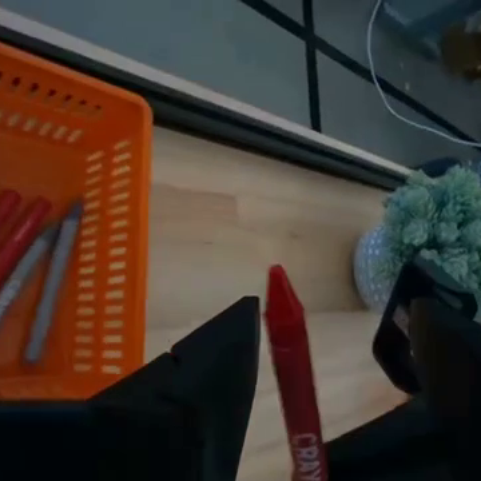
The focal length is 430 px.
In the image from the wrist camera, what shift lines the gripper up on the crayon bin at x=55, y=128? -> Move 5.4 in to the left and 1.4 in up to align with the crayon bin.
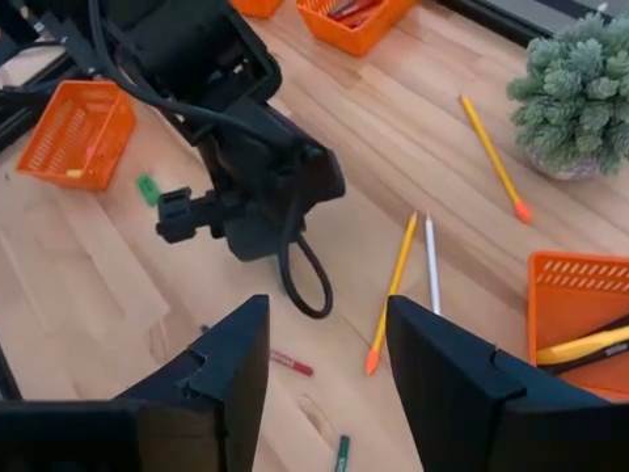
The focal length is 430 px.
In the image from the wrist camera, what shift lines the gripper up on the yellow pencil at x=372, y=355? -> Move 2.6 in to the right and 7.7 in down to align with the yellow pencil at x=372, y=355.
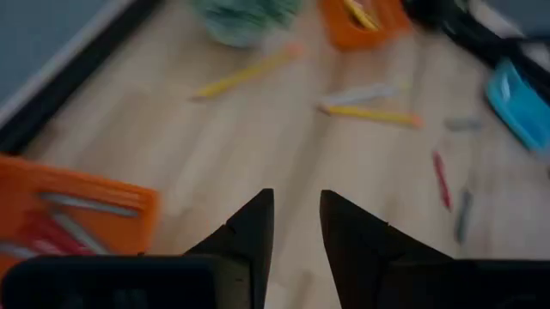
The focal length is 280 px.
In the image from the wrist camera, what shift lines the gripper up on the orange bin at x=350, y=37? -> Move 3.9 in to the right and 3.3 in up to align with the orange bin at x=350, y=37.
